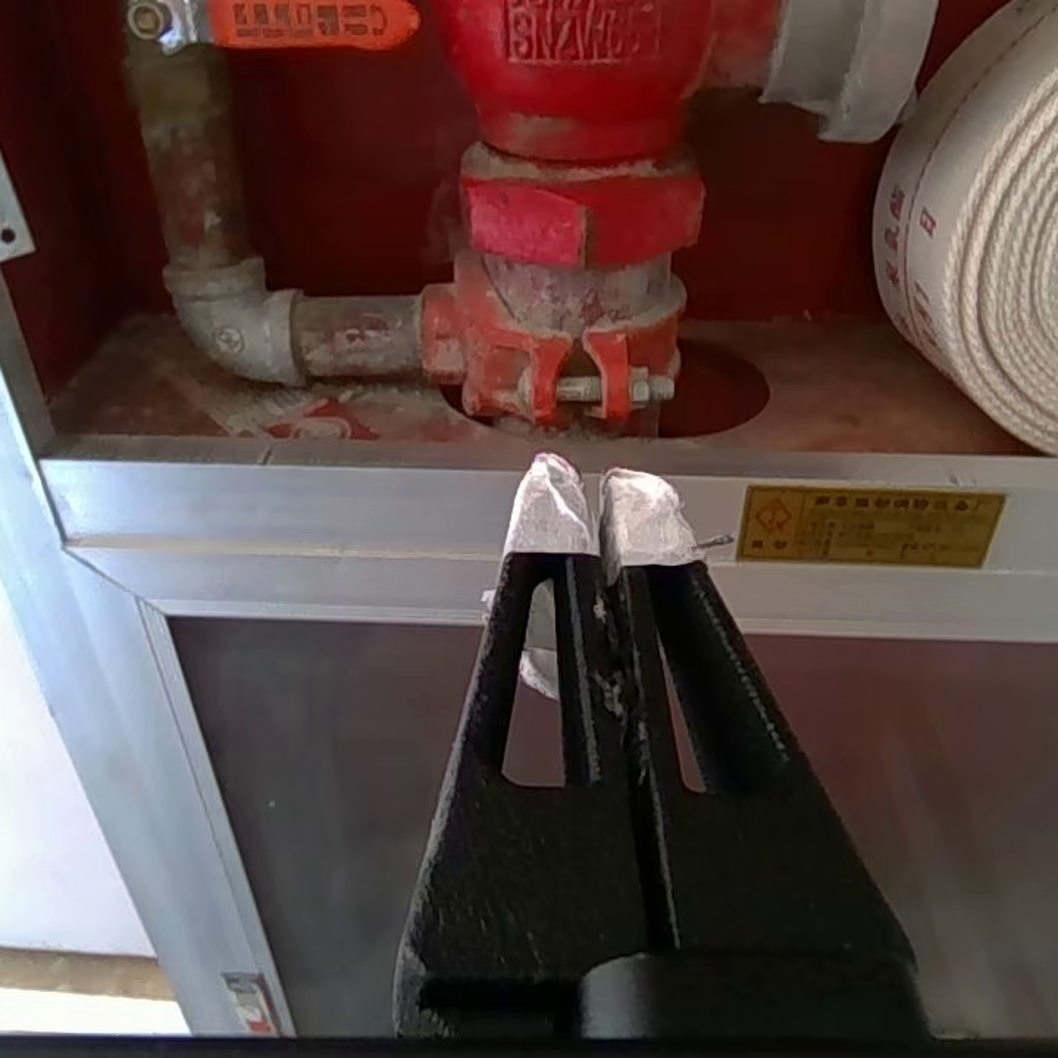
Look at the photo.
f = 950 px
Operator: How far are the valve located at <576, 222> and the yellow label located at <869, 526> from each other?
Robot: Approximately 15.3 cm.
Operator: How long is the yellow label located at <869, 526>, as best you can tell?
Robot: Approximately 9.3 cm.
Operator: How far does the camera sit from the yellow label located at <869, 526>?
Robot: Approximately 34.6 cm.
